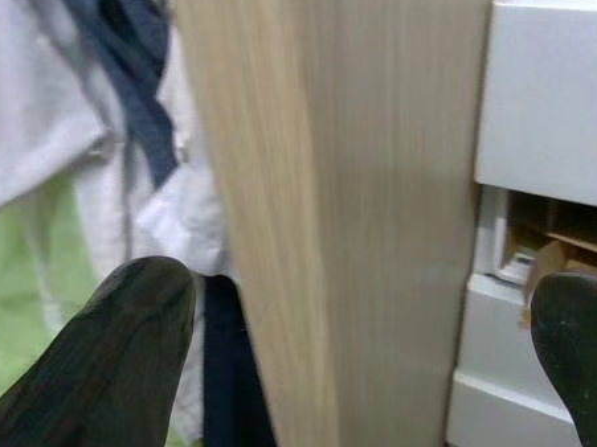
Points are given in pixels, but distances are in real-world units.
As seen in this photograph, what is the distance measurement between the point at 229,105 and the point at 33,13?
28.9 cm

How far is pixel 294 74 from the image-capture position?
180 millimetres

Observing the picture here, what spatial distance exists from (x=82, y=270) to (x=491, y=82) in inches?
14.88

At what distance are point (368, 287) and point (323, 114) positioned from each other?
117 millimetres

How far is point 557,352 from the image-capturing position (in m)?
0.090

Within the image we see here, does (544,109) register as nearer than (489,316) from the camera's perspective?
Yes

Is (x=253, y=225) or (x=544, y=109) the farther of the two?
(x=544, y=109)

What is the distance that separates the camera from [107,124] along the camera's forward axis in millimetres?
446

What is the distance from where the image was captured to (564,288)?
8.9 centimetres

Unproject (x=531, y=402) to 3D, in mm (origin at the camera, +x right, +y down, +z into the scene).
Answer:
(260, 200, 582)

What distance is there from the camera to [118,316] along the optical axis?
0.247ft

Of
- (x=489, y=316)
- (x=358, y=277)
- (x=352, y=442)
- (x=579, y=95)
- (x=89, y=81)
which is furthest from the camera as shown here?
(x=489, y=316)

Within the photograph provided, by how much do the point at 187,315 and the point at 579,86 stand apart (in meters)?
0.363

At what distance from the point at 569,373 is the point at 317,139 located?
0.130m

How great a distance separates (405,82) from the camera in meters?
0.264

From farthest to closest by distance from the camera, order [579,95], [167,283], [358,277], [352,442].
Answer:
[579,95] > [352,442] > [358,277] > [167,283]

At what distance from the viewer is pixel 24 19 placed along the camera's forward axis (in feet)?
1.330

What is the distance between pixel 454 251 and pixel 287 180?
0.290 metres

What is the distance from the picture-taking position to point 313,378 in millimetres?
279

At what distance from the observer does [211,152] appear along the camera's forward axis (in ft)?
0.708

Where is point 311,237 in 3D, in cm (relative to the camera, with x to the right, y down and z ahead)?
(0.6, 0.6, 21.9)

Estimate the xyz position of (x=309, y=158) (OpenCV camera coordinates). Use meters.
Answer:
(0.004, -0.023, 0.198)

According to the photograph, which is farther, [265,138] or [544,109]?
[544,109]
